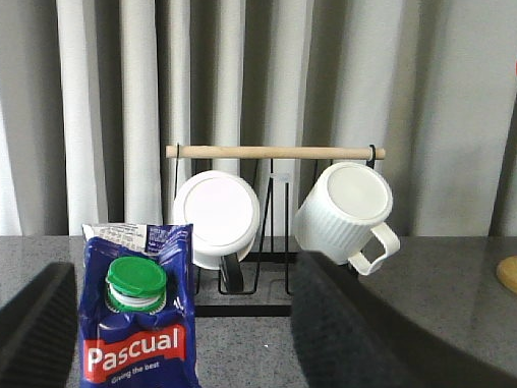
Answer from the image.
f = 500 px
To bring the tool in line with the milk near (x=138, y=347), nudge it left.
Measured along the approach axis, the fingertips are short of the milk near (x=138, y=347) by 10.1 cm.
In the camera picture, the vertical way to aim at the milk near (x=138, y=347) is down.
